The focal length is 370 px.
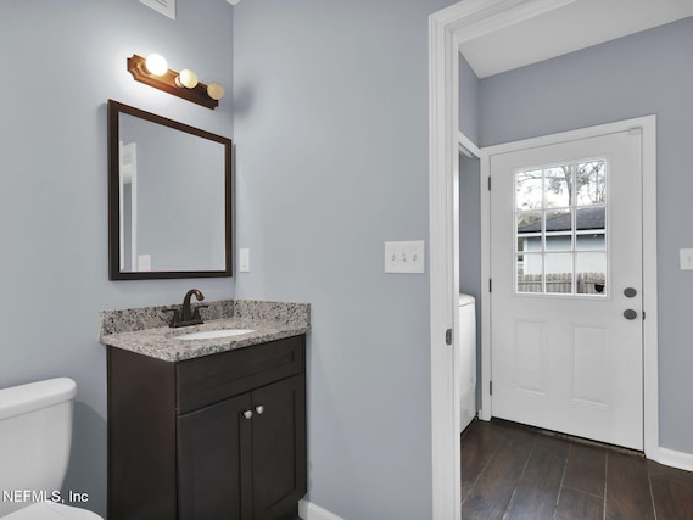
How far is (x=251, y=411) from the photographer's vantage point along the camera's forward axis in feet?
4.58

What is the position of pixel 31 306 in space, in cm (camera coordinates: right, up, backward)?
(-110, -16, -129)

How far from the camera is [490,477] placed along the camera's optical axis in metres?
2.03

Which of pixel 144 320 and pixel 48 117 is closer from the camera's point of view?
pixel 48 117

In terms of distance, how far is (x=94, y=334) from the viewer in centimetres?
145

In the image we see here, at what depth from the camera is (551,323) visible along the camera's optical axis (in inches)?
100.0

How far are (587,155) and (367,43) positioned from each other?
1.70 metres

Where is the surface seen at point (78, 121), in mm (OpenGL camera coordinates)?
(-1020, 528, -1417)

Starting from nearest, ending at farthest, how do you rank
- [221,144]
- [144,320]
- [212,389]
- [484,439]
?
[212,389] → [144,320] → [221,144] → [484,439]

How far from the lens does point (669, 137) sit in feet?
7.05

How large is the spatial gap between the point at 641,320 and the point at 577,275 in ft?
1.36

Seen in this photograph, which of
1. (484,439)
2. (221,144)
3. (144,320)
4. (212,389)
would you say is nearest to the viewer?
(212,389)

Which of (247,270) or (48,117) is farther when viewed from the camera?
(247,270)

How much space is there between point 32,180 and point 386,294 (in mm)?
1338

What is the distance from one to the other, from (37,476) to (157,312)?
68 centimetres

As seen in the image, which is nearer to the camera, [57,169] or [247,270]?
[57,169]

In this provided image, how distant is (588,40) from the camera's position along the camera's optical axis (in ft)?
7.69

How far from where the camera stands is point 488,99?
2798 mm

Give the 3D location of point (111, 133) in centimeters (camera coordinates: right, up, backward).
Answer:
(-94, 51, -149)

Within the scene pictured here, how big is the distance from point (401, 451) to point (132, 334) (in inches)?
45.7

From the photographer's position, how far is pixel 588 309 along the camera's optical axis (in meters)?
2.42

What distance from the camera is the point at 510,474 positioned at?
2054mm

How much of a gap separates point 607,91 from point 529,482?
2.34 m
